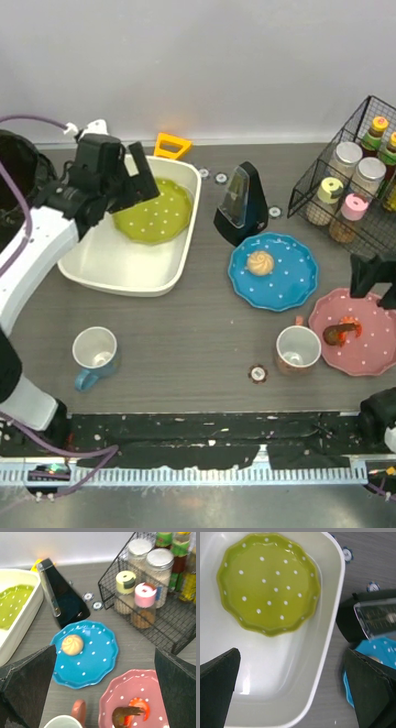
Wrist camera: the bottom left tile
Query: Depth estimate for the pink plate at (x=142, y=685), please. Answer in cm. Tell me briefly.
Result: I'd say 41.4 centimeters.
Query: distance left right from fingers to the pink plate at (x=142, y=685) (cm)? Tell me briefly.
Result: About 8.3 centimeters right.
